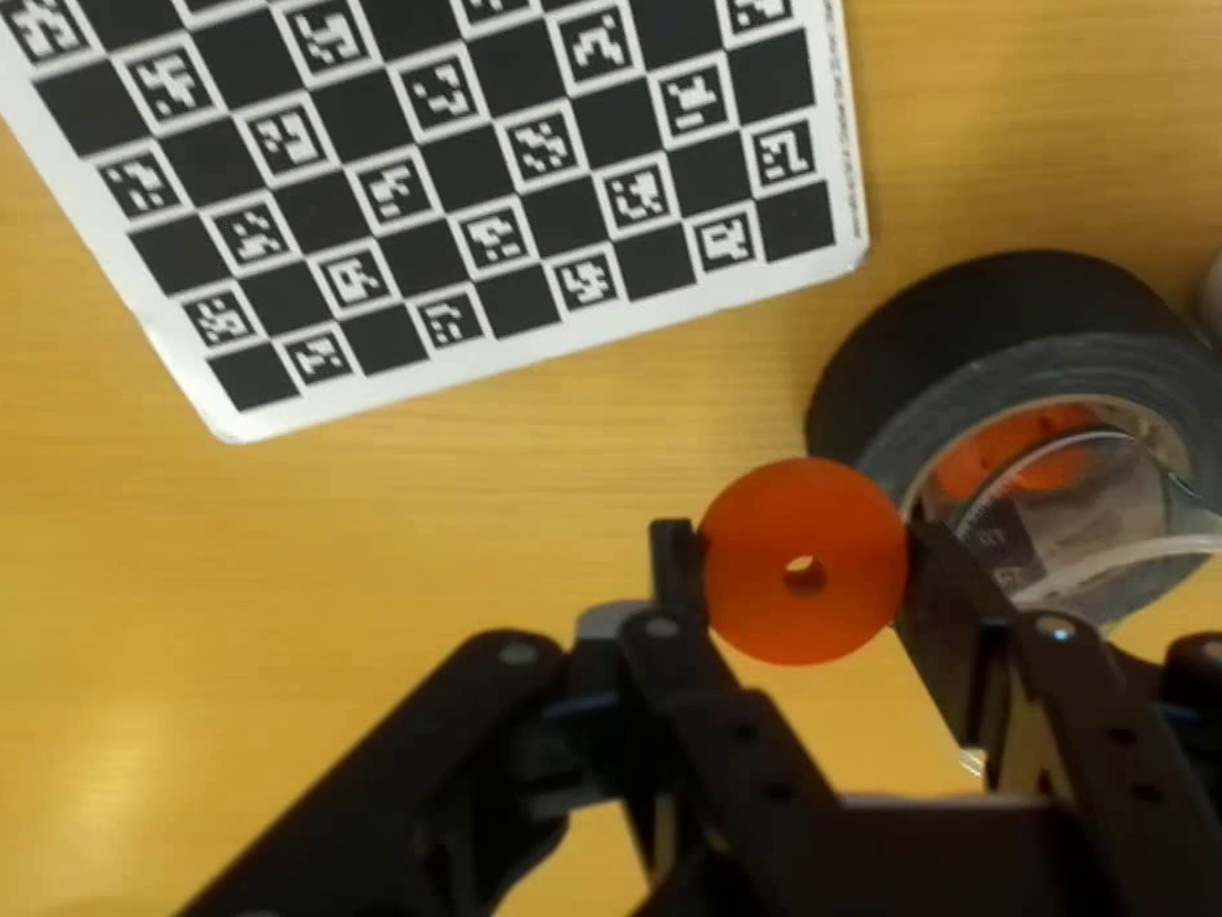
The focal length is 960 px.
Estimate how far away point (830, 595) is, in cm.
16.5
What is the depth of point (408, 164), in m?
0.244
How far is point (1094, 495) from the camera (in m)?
0.312
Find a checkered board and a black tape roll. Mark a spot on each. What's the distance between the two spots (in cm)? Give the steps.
Checkered board: at (418, 179), depth ≈ 24.7 cm
Black tape roll: at (1034, 326), depth ≈ 24.7 cm
Gap in the image plane ≈ 16.3 cm
Depth gap = 24.7 − 24.7 = 0.0 cm
Distance = √(gap in the image plane² + depth gap²) = √(16.3² + 0.0²) = 16.3 cm
